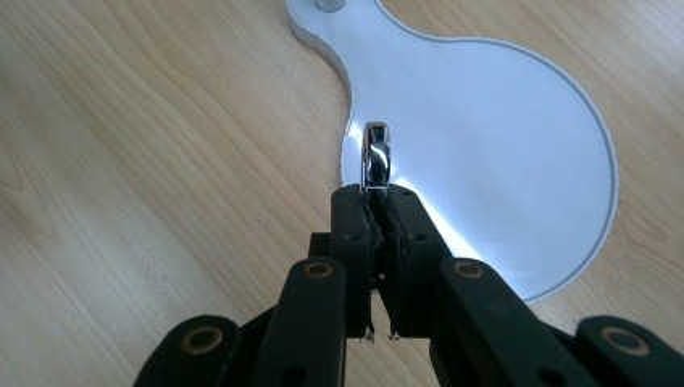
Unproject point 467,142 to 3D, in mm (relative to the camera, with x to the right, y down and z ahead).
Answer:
(78, -31, 218)

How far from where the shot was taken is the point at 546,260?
205mm

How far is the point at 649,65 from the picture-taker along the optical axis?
241 millimetres

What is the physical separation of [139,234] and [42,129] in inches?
3.82

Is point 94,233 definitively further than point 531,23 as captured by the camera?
No

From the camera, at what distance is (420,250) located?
0.078 m

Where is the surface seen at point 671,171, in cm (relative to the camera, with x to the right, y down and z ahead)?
(21.7, -1.4, 22.9)

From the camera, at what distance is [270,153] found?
226mm

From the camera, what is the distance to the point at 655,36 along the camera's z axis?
0.244 m

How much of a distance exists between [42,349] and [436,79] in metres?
0.291

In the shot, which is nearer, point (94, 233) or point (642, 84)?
point (94, 233)

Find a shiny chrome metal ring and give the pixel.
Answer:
(375, 157)

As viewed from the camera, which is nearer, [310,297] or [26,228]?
[310,297]

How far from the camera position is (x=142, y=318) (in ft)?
0.690

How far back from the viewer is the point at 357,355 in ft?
0.683

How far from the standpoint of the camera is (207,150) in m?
0.226

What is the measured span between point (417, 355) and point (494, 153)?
131mm

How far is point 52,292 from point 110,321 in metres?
0.041
